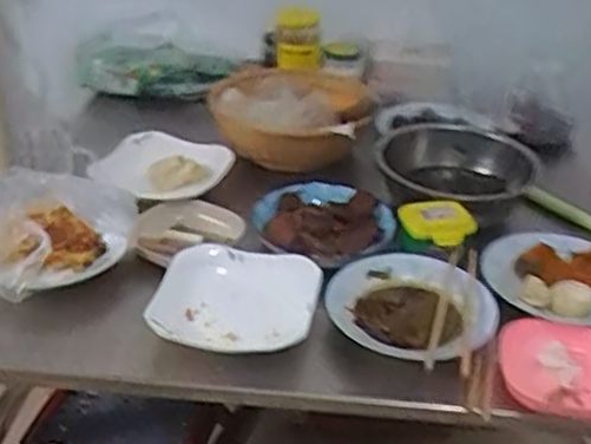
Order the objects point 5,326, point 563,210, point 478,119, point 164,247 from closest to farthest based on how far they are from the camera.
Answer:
point 5,326 < point 164,247 < point 563,210 < point 478,119

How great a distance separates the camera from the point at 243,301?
0.974m

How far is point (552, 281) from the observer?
1.042 m

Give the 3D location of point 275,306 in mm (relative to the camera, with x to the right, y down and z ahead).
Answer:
(-24, 102, 958)

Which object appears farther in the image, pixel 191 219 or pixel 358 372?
pixel 191 219

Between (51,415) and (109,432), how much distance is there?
9.6 centimetres

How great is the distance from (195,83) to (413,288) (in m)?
0.784

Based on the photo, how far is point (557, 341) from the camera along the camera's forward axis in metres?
0.905

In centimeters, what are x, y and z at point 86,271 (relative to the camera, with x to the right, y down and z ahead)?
(-27.8, 6.5, 106.0)

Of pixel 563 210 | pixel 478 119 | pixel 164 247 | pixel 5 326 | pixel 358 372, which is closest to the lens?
pixel 358 372

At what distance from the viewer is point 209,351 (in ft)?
3.013

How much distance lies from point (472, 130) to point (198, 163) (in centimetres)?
46.7

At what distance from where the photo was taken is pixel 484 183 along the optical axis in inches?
50.71

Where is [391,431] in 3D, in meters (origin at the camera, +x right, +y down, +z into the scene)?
(0.169, 0.371, 1.393)

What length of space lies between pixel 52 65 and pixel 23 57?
0.359 ft

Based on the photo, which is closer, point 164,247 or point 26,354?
point 26,354

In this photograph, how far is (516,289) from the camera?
100.4 cm

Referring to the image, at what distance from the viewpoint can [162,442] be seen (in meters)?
1.153

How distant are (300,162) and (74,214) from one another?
0.397m

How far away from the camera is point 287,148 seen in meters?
1.315

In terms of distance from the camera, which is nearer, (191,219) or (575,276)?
(575,276)

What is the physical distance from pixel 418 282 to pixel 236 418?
2.172 feet

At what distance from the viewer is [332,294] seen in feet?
3.209
